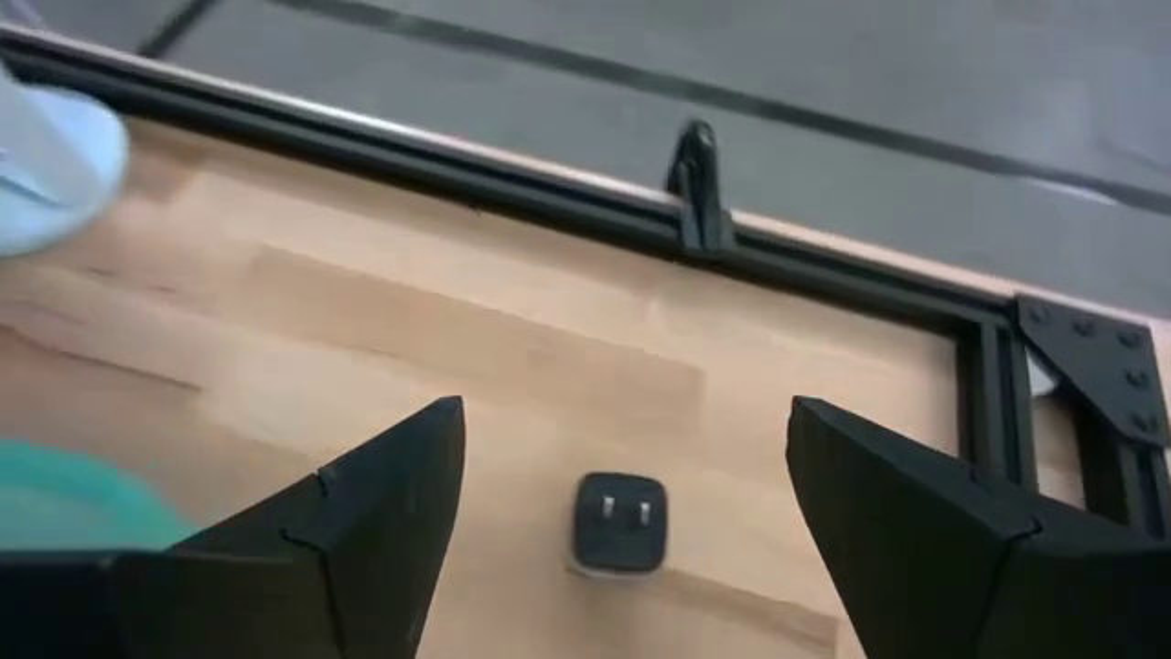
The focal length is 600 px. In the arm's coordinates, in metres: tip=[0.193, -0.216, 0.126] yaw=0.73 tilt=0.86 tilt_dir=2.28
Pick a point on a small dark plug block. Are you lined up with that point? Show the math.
Small dark plug block: pixel (621, 522)
Going straight down, the gripper lands at: (604, 526)
Error right in the picture ~ 0.005 m
Error up in the picture ~ 0.001 m
Picture right, in the arm's axes = (cos(yaw), sin(yaw)) = (cos(0.73), sin(0.73)) = (0.745, 0.667)
Picture up, in the arm's axes = (-sin(yaw), cos(yaw)) = (-0.667, 0.745)
Move = error right * picture right + error up * picture up = 0.005 * (0.745, 0.667) + 0.001 * (-0.667, 0.745) = (0.003, 0.004) m
Goal = tip + move = (0.193, -0.216) + (0.003, 0.004) = (0.196, -0.212) m
Distance to move = sqrt(0.003**2 + 0.004**2) = 0.005 m
Lined up (within 0.02 m)? 0.005 < 0.02, so yes
